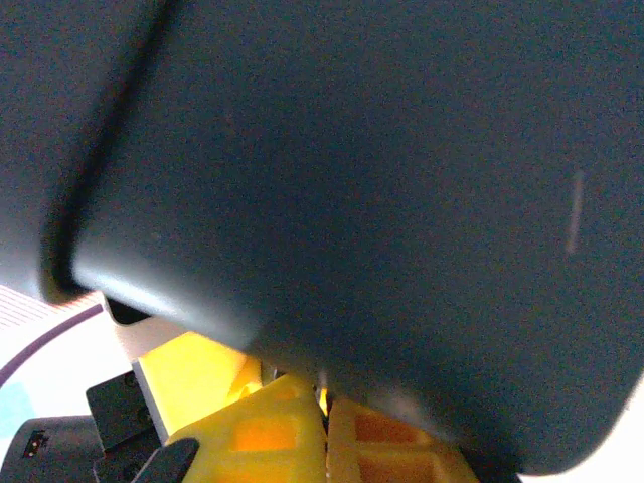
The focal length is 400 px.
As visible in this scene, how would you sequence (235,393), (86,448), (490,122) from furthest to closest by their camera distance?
1. (86,448)
2. (235,393)
3. (490,122)

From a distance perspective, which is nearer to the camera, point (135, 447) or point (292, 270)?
point (292, 270)

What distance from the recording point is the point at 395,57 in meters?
0.045

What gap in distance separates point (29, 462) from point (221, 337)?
0.199m

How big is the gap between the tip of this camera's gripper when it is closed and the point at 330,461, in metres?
0.036

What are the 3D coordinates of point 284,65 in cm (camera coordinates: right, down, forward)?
(-0.4, -2.1, 4.7)

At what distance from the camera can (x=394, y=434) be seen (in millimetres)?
72

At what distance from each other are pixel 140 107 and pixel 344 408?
0.058m

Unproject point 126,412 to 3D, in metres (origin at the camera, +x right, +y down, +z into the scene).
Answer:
(-0.073, 0.064, 0.149)

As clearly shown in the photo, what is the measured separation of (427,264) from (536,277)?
0.013m

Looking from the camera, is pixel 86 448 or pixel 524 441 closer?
pixel 524 441

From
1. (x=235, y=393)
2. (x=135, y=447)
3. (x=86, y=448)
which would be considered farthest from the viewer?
(x=86, y=448)

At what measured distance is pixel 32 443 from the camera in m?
0.194

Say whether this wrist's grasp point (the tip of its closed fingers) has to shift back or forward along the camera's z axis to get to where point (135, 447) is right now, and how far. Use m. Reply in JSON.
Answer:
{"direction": "forward", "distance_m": 0.053}

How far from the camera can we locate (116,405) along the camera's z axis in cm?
15.0

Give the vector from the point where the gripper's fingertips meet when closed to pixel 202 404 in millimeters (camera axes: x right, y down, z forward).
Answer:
(-31, 7, 9)

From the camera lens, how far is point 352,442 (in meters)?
0.061

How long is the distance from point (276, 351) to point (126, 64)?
0.143ft

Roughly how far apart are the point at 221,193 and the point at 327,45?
0.072 ft

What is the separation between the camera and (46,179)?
0.053 meters

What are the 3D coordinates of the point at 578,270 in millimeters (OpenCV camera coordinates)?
(32, 3, 48)

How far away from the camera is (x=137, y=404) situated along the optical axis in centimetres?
15.2

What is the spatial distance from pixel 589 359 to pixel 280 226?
4.3 centimetres

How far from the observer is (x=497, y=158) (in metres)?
0.046

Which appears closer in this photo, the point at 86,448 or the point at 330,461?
the point at 330,461

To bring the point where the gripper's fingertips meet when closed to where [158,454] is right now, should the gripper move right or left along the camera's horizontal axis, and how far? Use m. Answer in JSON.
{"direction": "left", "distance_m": 0.025}

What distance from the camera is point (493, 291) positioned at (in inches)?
1.93
